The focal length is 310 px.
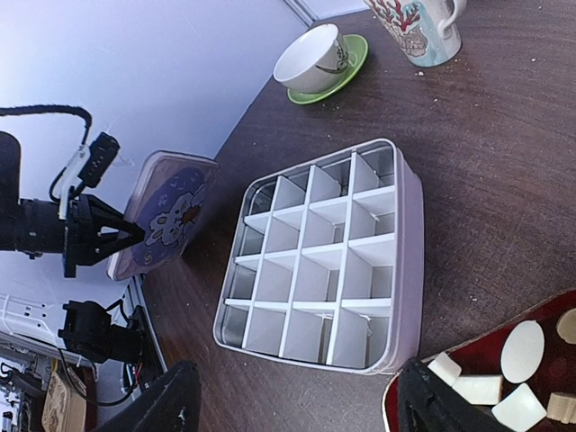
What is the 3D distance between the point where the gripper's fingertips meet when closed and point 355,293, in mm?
140

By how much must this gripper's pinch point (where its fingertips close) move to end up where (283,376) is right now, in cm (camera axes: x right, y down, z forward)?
(-1.0, 10.3, 17.6)

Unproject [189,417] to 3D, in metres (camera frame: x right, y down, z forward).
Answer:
(-0.035, 0.068, 0.083)

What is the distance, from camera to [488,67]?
0.256 meters

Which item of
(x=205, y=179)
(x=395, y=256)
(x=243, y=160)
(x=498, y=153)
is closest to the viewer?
(x=395, y=256)

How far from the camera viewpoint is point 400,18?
0.260m

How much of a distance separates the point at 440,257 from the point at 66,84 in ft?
2.083

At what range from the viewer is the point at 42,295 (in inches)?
20.24

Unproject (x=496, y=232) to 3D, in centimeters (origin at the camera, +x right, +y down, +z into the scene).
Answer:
(15.6, 1.4, 19.8)

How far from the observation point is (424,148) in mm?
276

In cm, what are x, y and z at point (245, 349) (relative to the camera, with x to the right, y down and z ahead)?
(-4.1, 11.7, 24.5)

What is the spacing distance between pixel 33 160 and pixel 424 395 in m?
0.656

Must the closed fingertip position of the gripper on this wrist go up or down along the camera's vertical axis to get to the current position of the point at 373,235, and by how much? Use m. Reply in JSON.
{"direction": "up", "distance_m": 0.036}

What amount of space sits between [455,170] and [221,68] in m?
0.528

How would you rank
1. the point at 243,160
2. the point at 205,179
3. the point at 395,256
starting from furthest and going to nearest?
1. the point at 243,160
2. the point at 205,179
3. the point at 395,256

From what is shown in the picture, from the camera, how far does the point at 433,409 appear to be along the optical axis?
0.065 m

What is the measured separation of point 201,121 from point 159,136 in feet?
0.307

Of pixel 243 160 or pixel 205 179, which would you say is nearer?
pixel 205 179

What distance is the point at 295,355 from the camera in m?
0.225

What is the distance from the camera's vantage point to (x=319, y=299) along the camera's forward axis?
0.849 ft

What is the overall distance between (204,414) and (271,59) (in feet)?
2.266

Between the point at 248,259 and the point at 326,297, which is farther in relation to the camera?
the point at 248,259

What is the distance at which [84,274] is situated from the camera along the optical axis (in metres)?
0.565

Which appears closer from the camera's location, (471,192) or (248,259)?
(471,192)

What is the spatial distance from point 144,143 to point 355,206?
48.3 cm

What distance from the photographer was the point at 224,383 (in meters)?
0.313

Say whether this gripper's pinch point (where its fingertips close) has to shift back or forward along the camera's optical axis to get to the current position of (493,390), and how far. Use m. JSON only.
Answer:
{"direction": "forward", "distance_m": 0.047}
